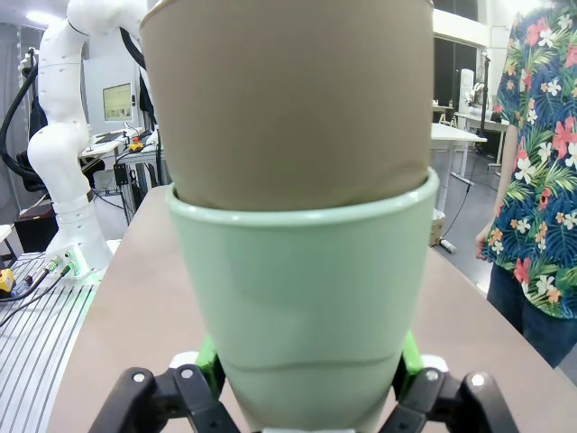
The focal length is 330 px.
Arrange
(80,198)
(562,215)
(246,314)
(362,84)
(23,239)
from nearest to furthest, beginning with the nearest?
(362,84) → (246,314) → (562,215) → (80,198) → (23,239)

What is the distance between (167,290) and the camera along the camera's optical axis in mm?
482

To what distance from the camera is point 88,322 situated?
403mm

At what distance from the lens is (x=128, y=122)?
2960mm

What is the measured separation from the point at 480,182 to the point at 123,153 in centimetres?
425.0

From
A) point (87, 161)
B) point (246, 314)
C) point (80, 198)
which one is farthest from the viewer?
point (87, 161)

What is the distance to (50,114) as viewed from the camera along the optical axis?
578 mm

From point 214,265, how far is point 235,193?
0.018 m

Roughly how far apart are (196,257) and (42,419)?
57.7cm

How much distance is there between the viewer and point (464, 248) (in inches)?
93.51

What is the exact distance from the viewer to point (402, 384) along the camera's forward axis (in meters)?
0.099

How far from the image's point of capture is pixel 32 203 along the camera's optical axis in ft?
12.137

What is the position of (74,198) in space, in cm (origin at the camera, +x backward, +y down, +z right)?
(-67.7, -7.1, -53.0)

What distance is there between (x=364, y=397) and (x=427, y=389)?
0.020 m

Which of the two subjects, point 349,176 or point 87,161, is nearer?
point 349,176

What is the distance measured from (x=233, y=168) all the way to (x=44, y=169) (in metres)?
0.749

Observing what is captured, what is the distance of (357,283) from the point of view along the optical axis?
0.224 feet

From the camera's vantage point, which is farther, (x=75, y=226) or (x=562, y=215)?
(x=75, y=226)

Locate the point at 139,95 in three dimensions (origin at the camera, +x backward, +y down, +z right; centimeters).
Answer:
(-282.2, -133.1, -149.6)

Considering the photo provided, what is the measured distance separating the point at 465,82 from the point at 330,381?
22.170ft

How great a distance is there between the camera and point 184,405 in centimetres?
8.5

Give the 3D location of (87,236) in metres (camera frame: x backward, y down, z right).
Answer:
(-0.735, 0.024, -0.525)

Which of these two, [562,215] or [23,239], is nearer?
[562,215]
